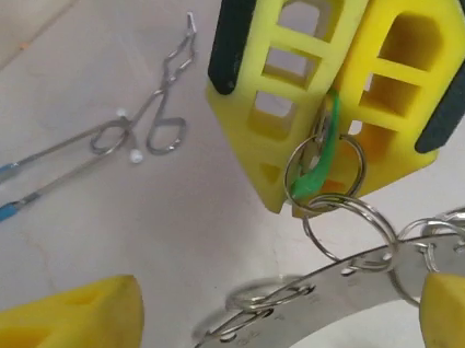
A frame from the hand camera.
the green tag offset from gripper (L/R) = right by 6 mm
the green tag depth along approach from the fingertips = 11 mm
